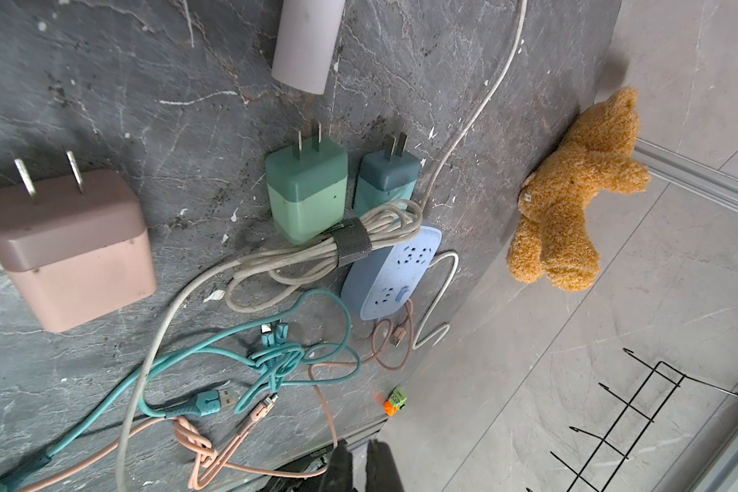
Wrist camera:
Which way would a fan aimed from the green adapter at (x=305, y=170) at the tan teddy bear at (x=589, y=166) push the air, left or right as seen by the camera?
Right

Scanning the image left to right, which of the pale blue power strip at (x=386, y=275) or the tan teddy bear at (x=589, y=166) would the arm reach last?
The tan teddy bear

